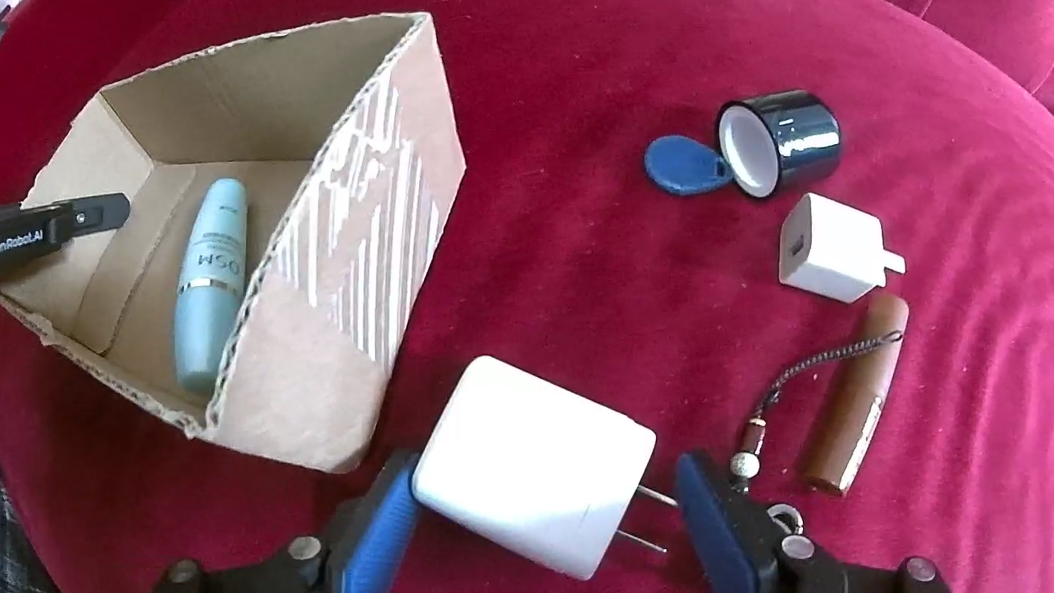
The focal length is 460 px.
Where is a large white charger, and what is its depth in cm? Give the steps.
Position in the image: (525, 463)
Opposite edges: (438, 421), (624, 509)
Size in the image = sqrt((624 - 438)^2 + (509 - 421)^2) = 206 px
Physical size ≈ 5.1 cm
Depth = focal length * physical size / size in the image = 460 * 5.1 / 206 = 11.4 cm
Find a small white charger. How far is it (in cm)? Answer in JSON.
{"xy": [835, 255], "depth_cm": 12.2}
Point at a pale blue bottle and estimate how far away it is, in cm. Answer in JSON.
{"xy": [216, 255], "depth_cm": 12.5}
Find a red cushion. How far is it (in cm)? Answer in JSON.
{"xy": [587, 308], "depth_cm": 14.5}
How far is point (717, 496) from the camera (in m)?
0.092
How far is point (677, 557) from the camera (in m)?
0.120
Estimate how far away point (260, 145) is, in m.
0.157
